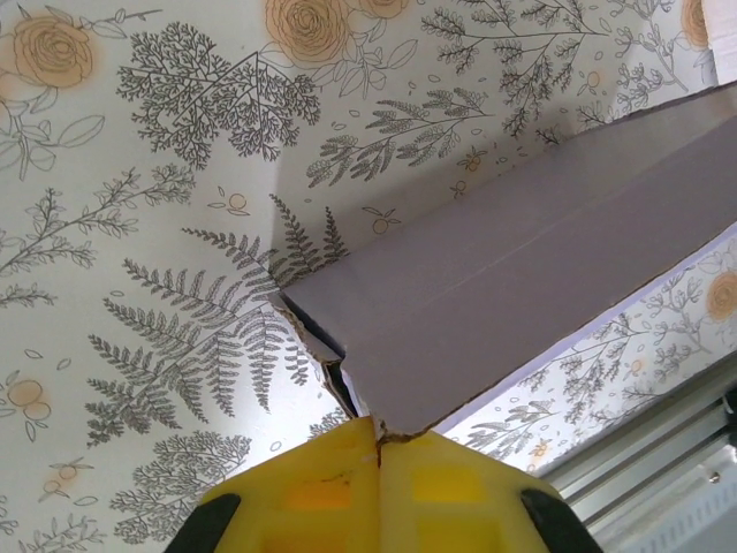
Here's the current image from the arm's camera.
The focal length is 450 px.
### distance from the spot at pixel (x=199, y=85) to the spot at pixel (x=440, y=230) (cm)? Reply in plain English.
The 3D distance between the spot at pixel (x=199, y=85) and the spot at pixel (x=440, y=230) comes to 12.4 cm.

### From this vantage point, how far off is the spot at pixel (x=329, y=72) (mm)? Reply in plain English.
From the lens, the spot at pixel (x=329, y=72) is about 215 mm away.

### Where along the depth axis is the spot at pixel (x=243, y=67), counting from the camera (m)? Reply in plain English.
Looking through the camera, the spot at pixel (x=243, y=67) is about 0.202 m away.

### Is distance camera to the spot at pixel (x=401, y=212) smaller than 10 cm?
nope

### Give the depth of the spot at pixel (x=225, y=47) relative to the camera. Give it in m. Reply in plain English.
The distance from the camera to the spot at pixel (x=225, y=47) is 0.198 m.

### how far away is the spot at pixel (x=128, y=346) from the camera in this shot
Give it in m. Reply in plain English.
The spot at pixel (x=128, y=346) lies at roughly 0.207 m from the camera.

